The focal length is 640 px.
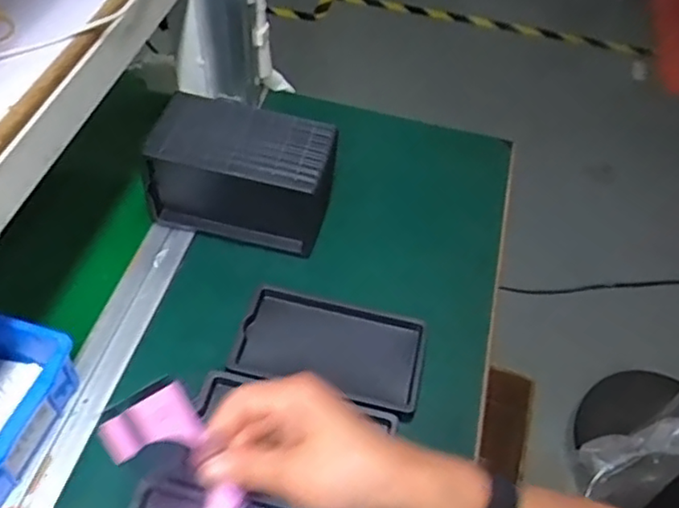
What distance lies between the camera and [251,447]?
0.375 meters

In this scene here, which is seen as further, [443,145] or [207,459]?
[443,145]

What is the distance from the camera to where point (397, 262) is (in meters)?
1.087

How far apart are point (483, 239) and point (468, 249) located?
0.139 feet

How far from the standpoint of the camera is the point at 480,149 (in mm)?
779

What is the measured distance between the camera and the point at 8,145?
381 mm

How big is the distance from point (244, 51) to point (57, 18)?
9.67 inches

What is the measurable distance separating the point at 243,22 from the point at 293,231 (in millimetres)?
216

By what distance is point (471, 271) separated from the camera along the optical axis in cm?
102.5

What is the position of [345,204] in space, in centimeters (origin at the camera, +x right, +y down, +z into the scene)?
(1.0, -8.1, 104.3)

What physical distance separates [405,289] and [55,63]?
0.780 metres

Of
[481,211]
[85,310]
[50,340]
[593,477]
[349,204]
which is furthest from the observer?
[349,204]

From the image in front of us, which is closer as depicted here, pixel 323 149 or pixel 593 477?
pixel 323 149

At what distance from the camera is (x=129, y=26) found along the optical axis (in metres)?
0.485

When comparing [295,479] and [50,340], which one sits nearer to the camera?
[295,479]

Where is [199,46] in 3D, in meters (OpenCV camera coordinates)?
(-0.139, -0.207, 0.635)

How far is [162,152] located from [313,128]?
138mm

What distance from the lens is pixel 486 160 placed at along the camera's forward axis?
794mm

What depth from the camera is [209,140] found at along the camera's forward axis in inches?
22.31

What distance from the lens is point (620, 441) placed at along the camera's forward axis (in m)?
0.837

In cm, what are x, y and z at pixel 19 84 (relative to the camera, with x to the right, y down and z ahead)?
(-19.9, -10.5, 39.6)

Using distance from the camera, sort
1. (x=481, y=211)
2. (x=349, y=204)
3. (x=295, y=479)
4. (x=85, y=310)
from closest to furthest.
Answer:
1. (x=295, y=479)
2. (x=85, y=310)
3. (x=481, y=211)
4. (x=349, y=204)

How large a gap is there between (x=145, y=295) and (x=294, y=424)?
10.61 inches
